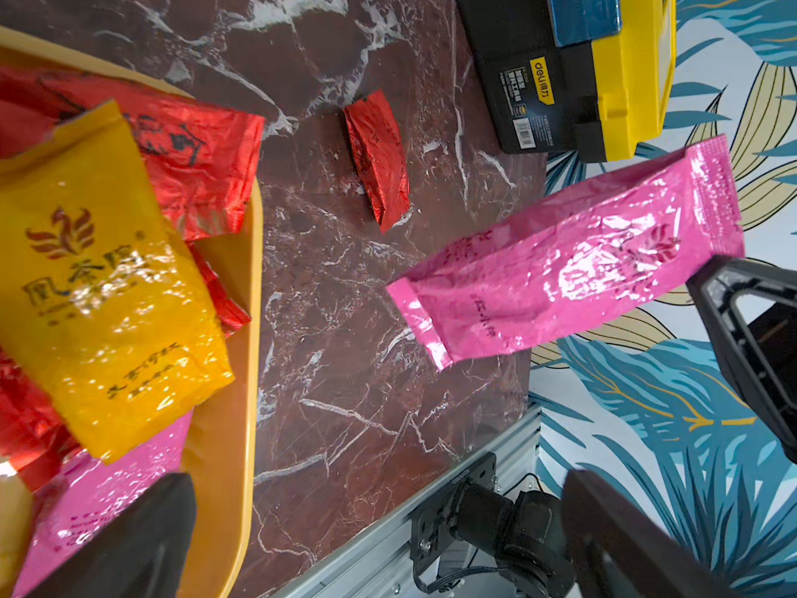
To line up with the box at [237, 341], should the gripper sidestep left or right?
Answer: Left.
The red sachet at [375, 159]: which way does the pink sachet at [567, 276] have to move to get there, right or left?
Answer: Left.
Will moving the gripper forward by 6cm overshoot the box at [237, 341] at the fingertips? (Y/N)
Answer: N.
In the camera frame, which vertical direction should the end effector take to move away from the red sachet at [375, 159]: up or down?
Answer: Down.
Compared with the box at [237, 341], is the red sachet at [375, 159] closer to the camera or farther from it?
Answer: Farther.
